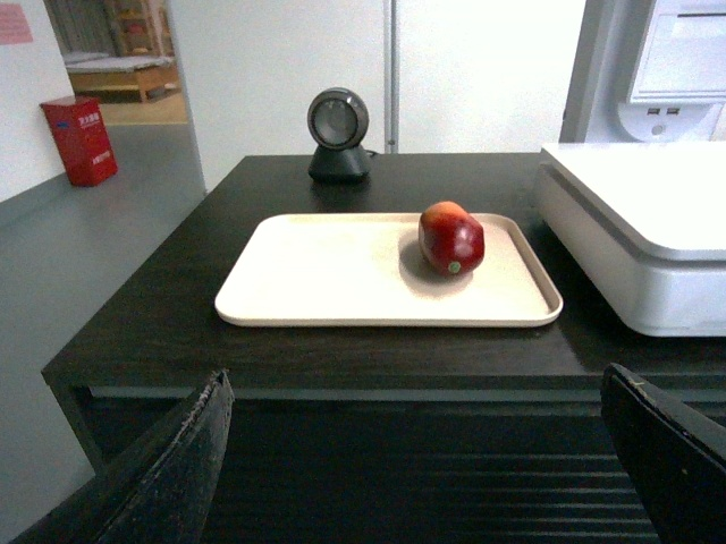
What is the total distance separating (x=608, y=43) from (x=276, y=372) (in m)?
0.560

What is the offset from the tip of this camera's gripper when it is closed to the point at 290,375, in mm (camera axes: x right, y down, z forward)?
(-72, 48, 243)

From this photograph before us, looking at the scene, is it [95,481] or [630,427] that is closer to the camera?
[95,481]

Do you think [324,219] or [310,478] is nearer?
[310,478]

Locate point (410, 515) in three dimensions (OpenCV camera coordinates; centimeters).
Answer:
(3.1, 20.5, 39.9)

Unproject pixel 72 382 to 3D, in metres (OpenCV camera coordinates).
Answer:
(-0.236, 0.079, 0.354)

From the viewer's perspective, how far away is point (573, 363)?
34.4cm

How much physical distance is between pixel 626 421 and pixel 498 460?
309 mm

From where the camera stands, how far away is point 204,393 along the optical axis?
0.289 ft

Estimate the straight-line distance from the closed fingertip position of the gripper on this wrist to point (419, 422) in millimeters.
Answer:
273

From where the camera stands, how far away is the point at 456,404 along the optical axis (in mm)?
354

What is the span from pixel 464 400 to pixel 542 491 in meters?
0.121

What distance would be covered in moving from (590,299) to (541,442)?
138 millimetres

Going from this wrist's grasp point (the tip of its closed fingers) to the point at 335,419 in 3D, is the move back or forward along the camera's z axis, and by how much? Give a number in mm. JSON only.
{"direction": "forward", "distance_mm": 262}

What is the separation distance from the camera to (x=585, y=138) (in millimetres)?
629

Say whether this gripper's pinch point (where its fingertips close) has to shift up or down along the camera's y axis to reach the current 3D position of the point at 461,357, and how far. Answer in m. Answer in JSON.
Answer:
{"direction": "down", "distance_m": 0.036}

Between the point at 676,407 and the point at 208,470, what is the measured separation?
0.088m

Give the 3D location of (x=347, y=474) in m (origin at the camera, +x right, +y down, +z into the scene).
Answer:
(-0.022, 0.160, 0.379)

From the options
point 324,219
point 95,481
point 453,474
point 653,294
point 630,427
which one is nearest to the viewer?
point 95,481

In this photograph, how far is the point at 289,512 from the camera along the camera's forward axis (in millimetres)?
403

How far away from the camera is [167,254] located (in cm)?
51.3

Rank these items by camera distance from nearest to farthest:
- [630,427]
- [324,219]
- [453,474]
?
[630,427]
[453,474]
[324,219]

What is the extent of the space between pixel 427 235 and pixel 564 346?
0.159 metres

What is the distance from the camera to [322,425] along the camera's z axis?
14.35 inches

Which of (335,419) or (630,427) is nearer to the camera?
(630,427)

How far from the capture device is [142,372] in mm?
348

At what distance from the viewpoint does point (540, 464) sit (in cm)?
37.4
